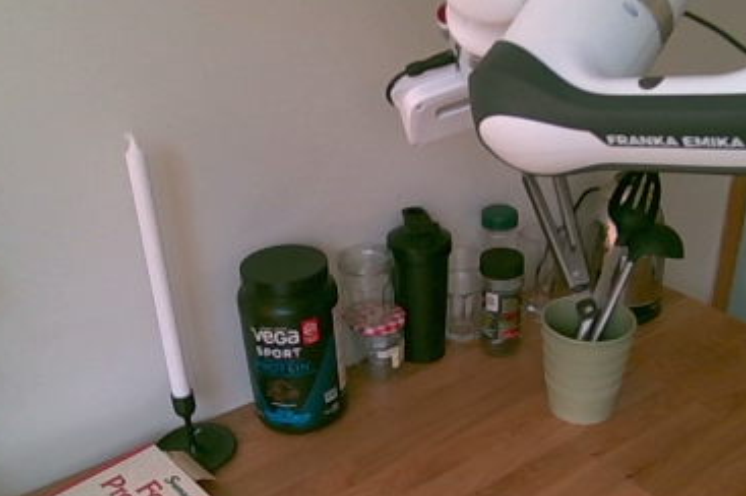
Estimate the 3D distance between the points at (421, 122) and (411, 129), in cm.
1.1
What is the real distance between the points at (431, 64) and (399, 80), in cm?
3.1
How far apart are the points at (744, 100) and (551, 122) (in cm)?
11.7
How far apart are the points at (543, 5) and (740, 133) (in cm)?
16.7
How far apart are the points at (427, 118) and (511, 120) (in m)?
0.214
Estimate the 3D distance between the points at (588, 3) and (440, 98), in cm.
20.1
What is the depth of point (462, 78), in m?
0.683
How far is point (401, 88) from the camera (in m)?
0.692
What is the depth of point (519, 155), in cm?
54.0
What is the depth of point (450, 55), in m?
0.672
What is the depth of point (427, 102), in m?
0.696
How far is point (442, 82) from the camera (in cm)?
68.4
